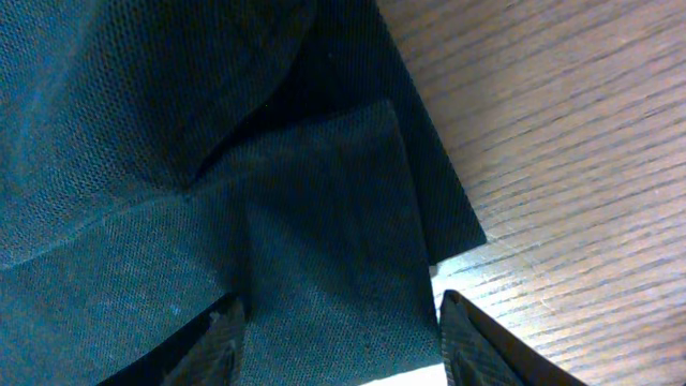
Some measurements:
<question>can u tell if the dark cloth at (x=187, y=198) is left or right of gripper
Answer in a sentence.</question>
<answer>Measured against the claw, the dark cloth at (x=187, y=198) lies left.</answer>
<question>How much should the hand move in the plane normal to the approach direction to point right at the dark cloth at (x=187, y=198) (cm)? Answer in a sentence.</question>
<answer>To line the gripper up with the dark cloth at (x=187, y=198) in its own frame, it should move 4.1 cm to the left and 3.1 cm up.</answer>
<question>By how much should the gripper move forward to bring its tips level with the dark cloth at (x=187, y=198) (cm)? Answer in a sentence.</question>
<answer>The forward offset of the dark cloth at (x=187, y=198) from the gripper's fingertips along the gripper's pointing direction is 1.1 cm.</answer>
